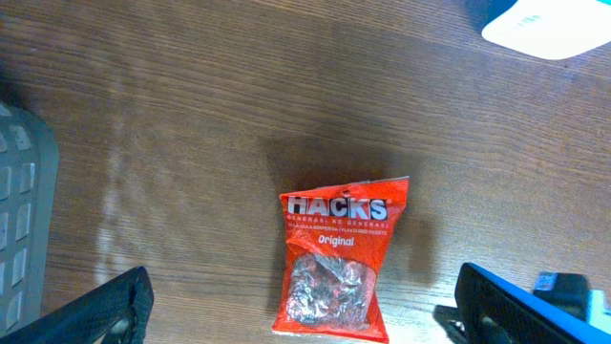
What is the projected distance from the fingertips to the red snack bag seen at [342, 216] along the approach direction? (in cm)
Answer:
about 15.7 cm
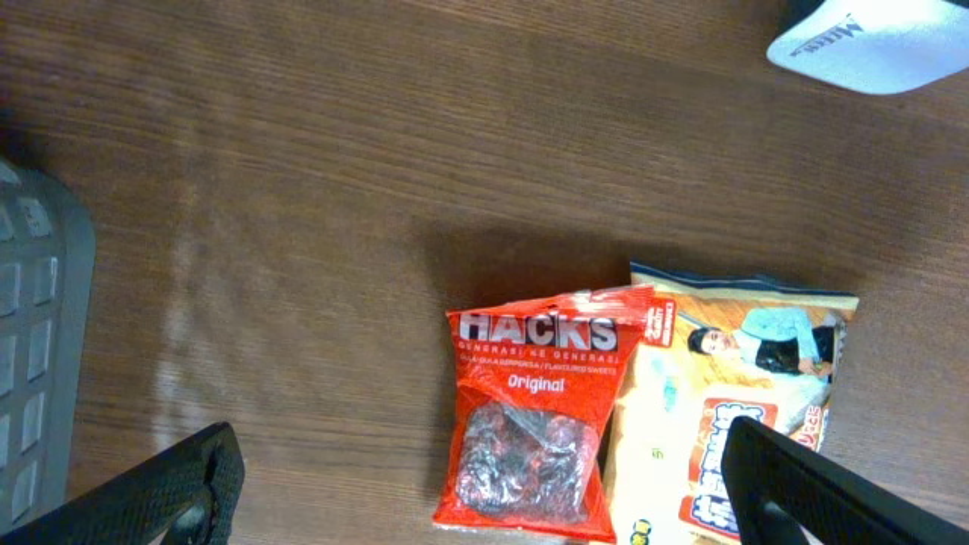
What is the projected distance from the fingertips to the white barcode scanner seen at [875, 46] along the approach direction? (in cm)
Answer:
about 20.3 cm
